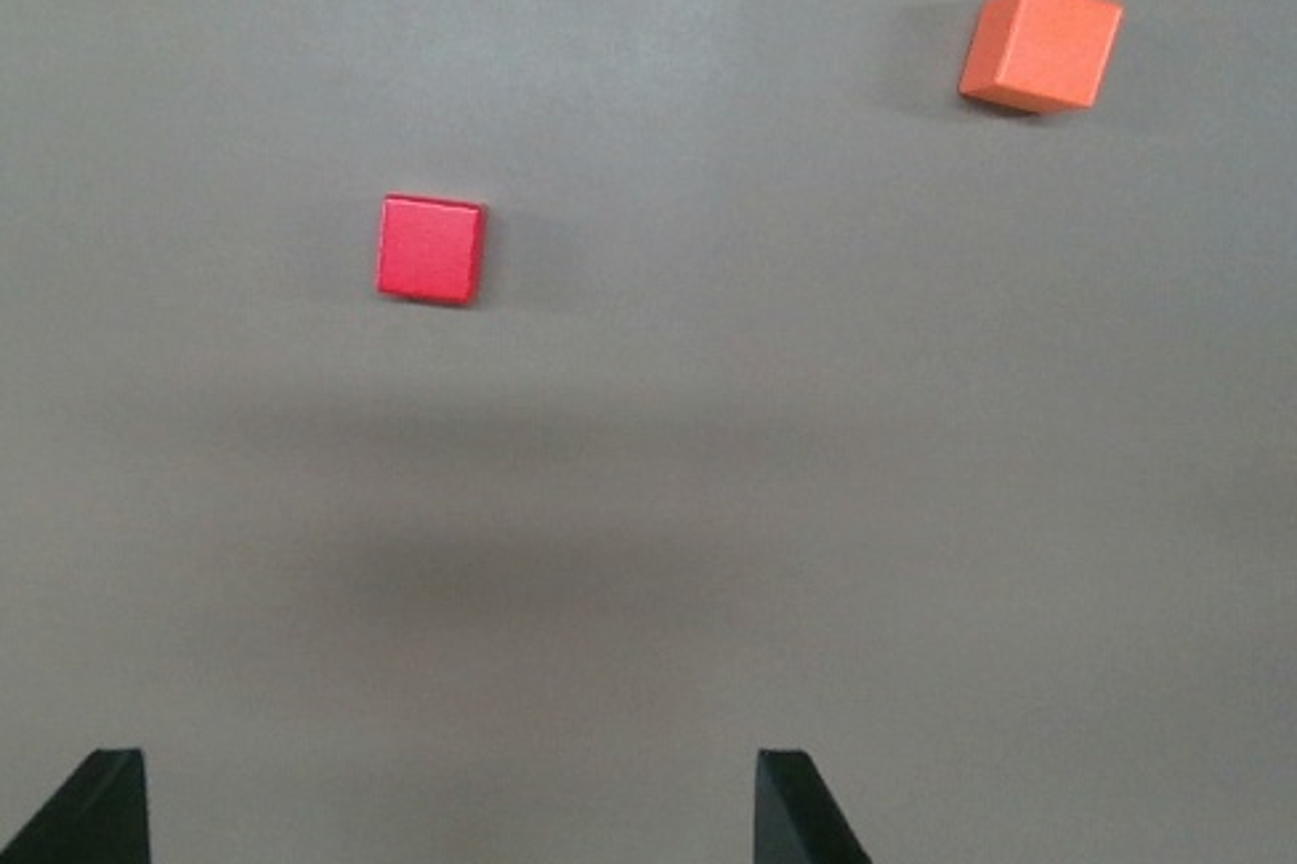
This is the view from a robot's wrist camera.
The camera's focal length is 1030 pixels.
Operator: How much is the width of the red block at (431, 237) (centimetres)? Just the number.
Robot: 5
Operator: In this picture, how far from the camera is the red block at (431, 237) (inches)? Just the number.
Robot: 20
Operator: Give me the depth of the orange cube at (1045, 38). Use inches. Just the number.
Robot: 19
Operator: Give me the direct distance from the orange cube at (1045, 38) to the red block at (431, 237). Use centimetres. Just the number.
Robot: 31
